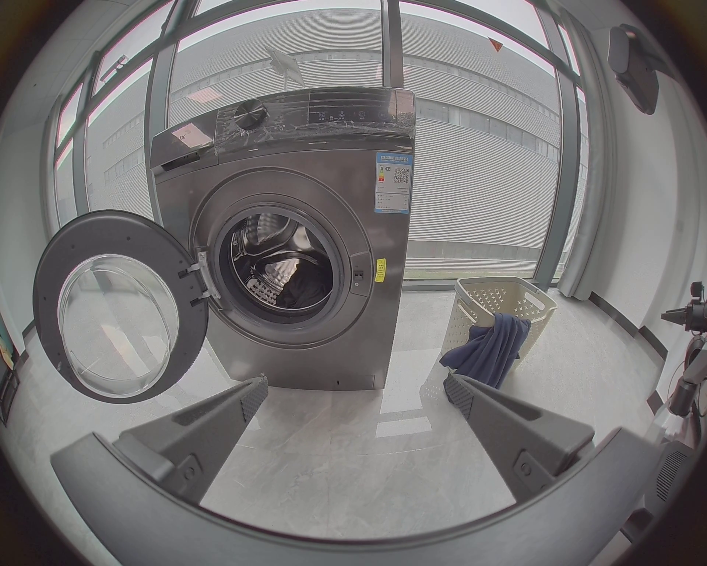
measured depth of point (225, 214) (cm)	35.3
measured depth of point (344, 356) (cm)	53.6
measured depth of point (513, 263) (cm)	130.8
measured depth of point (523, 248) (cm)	124.4
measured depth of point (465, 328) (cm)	58.7
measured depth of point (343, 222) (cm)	36.7
